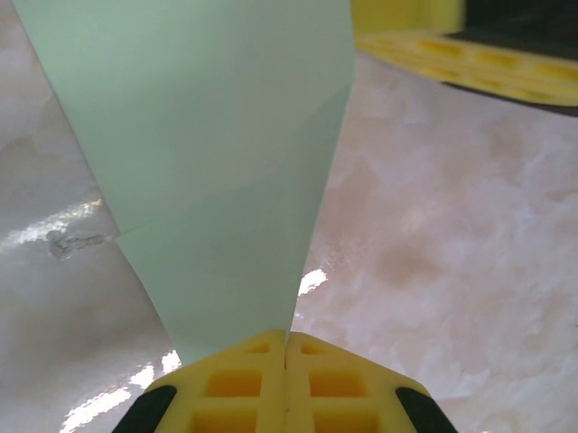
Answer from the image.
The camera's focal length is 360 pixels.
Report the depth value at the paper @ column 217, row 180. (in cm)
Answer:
11.2cm
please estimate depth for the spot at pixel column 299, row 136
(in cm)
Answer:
11.9cm
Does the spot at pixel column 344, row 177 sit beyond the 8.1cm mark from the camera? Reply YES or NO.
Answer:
YES
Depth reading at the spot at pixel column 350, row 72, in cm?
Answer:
12.3cm
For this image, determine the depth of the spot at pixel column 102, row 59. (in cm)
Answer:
9.6cm
